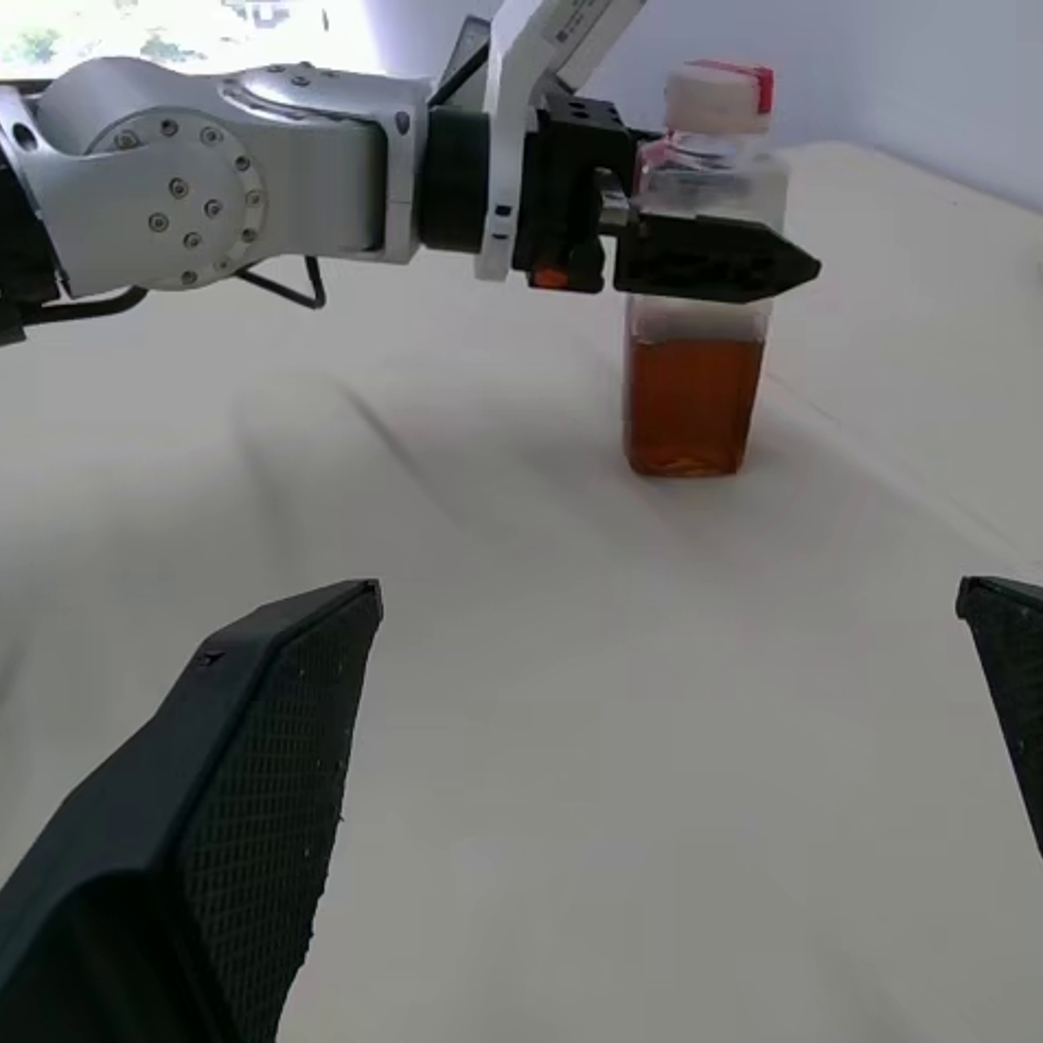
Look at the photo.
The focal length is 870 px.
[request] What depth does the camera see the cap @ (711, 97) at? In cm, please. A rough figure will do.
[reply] 29 centimeters
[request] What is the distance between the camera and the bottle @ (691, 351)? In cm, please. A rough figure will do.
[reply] 34 centimeters
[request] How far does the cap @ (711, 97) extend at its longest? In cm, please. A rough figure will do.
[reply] 4 centimeters
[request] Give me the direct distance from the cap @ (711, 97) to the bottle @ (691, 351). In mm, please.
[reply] 90 millimeters
